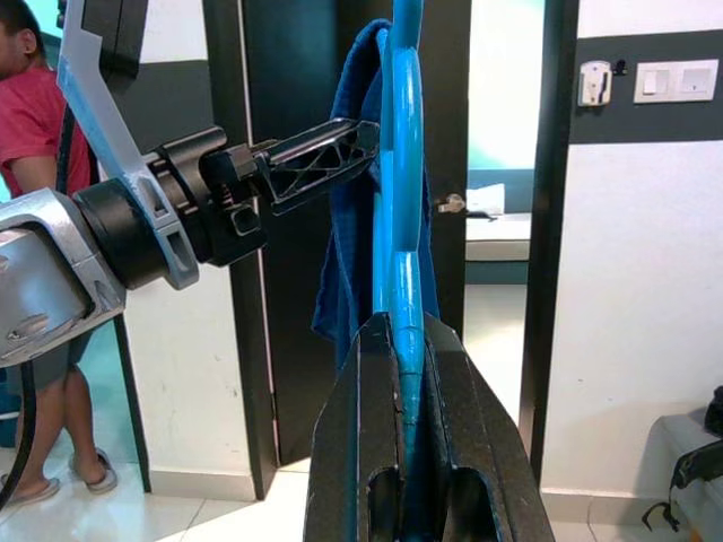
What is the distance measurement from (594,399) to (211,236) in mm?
1072

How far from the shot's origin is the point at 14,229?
159 mm

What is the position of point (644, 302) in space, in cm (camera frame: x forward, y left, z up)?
(97.8, -61.1, -8.2)

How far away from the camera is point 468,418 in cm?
7.0

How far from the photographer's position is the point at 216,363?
1190mm

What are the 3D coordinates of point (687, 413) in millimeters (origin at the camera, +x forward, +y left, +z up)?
(1004, -722, -332)

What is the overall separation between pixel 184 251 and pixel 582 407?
1.079 m

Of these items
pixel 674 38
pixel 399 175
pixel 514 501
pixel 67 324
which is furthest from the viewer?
pixel 674 38

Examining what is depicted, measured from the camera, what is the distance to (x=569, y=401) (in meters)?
1.039

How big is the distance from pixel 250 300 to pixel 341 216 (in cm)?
103.2

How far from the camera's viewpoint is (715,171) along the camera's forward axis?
0.913m

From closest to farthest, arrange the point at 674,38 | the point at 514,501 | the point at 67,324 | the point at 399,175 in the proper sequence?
the point at 514,501 < the point at 399,175 < the point at 67,324 < the point at 674,38

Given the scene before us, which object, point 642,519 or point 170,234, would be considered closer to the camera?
point 170,234

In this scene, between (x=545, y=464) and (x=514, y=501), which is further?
(x=545, y=464)

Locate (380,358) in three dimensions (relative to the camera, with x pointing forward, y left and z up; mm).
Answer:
(79, -3, -16)

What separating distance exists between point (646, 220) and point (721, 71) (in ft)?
0.999

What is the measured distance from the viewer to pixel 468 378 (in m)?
0.077

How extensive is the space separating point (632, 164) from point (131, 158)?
1.009 m

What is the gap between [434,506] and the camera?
0.069 m

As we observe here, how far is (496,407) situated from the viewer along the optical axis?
74 mm

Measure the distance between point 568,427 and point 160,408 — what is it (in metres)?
1.051

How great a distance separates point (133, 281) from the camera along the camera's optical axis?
7.42 inches

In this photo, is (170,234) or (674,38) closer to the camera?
(170,234)
